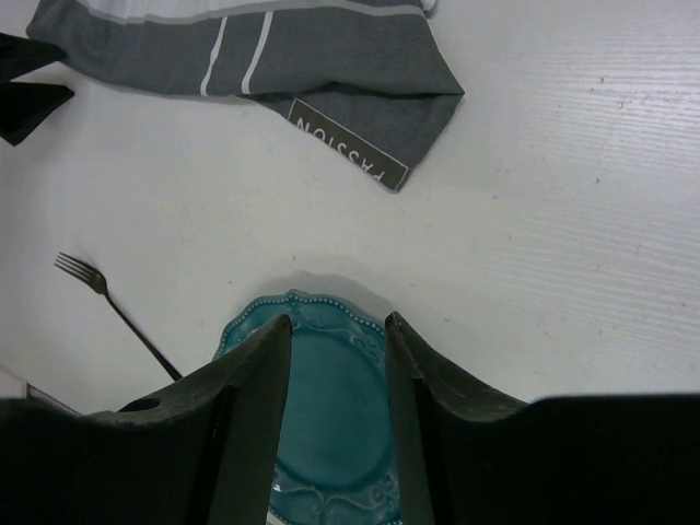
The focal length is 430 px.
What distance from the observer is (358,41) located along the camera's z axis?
28.6cm

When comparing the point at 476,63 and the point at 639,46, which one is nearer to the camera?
the point at 639,46

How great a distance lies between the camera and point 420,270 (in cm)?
30.9

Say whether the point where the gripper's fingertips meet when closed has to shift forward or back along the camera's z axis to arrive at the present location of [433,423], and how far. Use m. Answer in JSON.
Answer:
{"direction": "back", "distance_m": 0.089}

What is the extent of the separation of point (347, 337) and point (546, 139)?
19.2 centimetres

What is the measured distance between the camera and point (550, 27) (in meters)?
0.255

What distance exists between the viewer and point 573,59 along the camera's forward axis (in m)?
0.252

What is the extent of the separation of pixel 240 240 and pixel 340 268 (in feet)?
0.329

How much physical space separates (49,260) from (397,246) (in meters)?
0.434

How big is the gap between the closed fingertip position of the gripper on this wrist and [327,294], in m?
0.195

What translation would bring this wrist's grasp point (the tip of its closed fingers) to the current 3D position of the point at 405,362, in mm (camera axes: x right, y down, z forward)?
(17, 3, -52)

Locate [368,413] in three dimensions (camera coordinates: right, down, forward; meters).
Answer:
(0.012, 0.116, 0.338)

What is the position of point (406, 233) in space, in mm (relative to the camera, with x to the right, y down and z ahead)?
(39, -23, 311)

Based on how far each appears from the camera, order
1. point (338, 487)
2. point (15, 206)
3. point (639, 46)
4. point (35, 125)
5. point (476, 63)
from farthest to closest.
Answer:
point (15, 206)
point (35, 125)
point (338, 487)
point (476, 63)
point (639, 46)

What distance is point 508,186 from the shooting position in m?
0.277

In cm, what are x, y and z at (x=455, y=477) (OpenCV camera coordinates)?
(1.3, 2.7, 5.4)

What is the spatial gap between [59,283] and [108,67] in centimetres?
25.4

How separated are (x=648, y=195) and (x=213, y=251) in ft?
1.080

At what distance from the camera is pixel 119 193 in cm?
43.7

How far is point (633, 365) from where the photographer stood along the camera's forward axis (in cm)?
25.5

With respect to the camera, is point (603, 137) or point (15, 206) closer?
point (603, 137)

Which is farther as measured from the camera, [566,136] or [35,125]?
[35,125]

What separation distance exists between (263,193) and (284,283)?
3.06 inches

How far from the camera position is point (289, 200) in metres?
0.350

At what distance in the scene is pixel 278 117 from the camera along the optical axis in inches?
13.63

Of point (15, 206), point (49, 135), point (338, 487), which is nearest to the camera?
point (338, 487)

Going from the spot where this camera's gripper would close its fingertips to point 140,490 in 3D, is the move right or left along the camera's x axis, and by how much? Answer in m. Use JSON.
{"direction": "left", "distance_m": 0.020}
